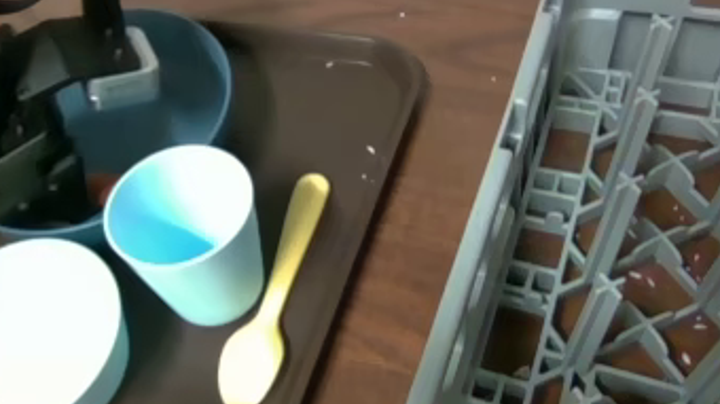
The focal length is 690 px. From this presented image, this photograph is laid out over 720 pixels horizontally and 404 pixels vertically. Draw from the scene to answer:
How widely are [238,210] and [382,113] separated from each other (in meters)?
0.157

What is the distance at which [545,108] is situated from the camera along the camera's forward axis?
0.431 m

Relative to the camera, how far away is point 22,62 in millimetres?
355

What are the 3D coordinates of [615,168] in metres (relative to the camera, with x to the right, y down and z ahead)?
(0.132, -0.017, 0.383)

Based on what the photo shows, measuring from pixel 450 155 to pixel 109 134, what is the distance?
0.794 feet

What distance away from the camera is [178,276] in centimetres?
32.7

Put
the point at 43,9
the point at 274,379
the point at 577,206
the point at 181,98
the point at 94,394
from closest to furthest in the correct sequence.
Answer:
the point at 94,394
the point at 274,379
the point at 577,206
the point at 181,98
the point at 43,9

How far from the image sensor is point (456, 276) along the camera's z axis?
0.928ft

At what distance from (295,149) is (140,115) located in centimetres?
12.5

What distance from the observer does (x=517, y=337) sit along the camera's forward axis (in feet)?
1.199

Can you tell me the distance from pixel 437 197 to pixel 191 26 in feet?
0.688

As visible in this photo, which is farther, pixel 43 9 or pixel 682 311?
pixel 43 9

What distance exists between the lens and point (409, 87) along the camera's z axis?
0.482 metres

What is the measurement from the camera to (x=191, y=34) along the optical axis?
1.588 feet

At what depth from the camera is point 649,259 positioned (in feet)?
1.271

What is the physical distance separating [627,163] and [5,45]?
33.7 centimetres

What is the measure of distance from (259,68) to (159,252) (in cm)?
20.1

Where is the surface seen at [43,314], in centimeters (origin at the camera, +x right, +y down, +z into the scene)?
(-18.9, 6.6, 38.6)

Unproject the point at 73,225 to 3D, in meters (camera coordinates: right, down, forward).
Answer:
(-0.180, 0.014, 0.413)

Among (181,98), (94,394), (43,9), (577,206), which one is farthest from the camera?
(43,9)

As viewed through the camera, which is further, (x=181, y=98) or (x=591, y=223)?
(x=181, y=98)

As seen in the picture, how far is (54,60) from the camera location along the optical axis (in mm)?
358

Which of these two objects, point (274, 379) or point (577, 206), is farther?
point (577, 206)
